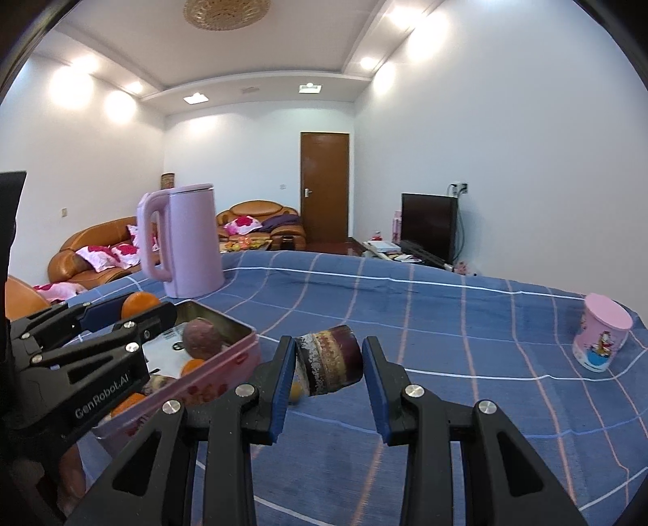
Question: So how far away from us is the spot at 131,258 in this picture?
Answer: 6 feet

Question: How far away does the spot at 355,130 sit from the point where this was shot?
Answer: 13 feet

Question: Give me the direct distance from the spot at 131,258 to the spot at 364,223.
Answer: 11 feet

Question: Check which of the spot at 254,193 and the spot at 476,191 is farther from the camera.
Answer: the spot at 254,193

Question: quick check: the spot at 364,223 or the spot at 482,138 closer to cam?
Answer: the spot at 482,138

Question: How far apart, point to point, are the spot at 355,130 and the spot at 254,193?
Answer: 7 feet

Question: Say the depth of the spot at 430,260.
Answer: 5 feet

